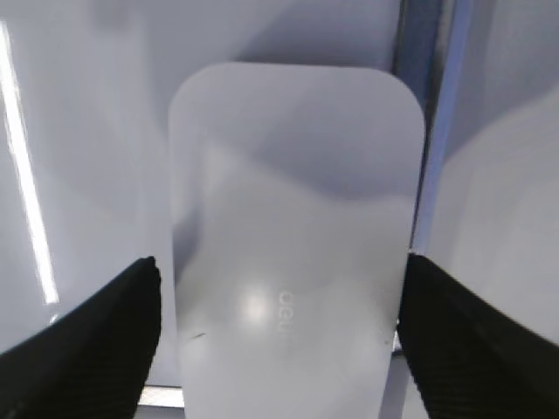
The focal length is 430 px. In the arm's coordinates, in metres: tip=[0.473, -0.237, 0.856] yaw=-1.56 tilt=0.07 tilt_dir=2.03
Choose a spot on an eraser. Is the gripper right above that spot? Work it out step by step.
Eraser: pixel (293, 236)
Where the gripper would land: (277, 283)
Gap right in the picture ≈ 0.004 m
Gap up in the picture ≈ 0.018 m
Picture right, in the arm's axes = (cos(yaw), sin(yaw)) = (cos(-1.56), sin(-1.56)) = (0.011, -1.000)
Picture up, in the arm's axes = (-sin(yaw), cos(yaw)) = (1.000, 0.011)
Move = gap right · picture right + gap up · picture up = 0.004 · (0.011, -1.000) + 0.018 · (1.000, 0.011) = (0.018, -0.004) m
New position = tip + move = (0.473, -0.237) + (0.018, -0.004) = (0.491, -0.241) m
Length of the move = √(0.018² + (-0.004)²) = 0.018 m
Lined up (within 0.02 m)? 0.018 < 0.02, so yes
